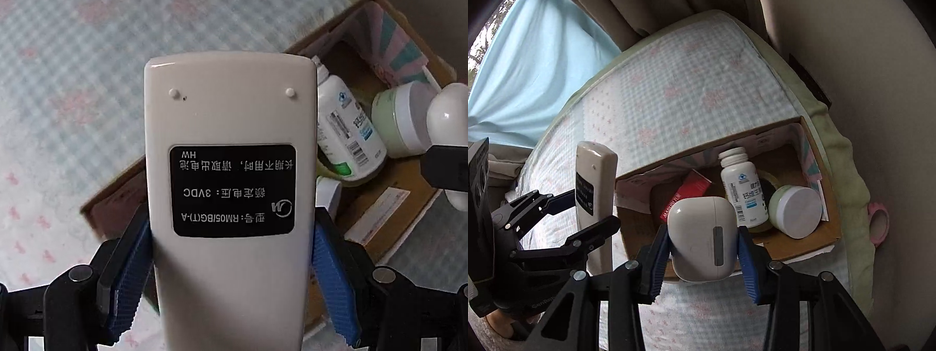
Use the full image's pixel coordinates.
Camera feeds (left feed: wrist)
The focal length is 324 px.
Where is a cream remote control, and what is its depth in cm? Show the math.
Pixel: (228, 229)
Opposite edges: (151, 230), (313, 230)
Size in the image = 313 - 151 = 162 px
Physical size ≈ 5.3 cm
Depth = focal length × physical size / size in the image = 324 × 5.3 / 162 = 10.6 cm
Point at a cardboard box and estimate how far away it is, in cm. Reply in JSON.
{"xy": [385, 229], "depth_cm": 23.4}
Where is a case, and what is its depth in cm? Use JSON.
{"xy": [452, 125], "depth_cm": 11.2}
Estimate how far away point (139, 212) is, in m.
0.11
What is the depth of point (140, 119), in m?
0.32
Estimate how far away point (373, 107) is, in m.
0.28
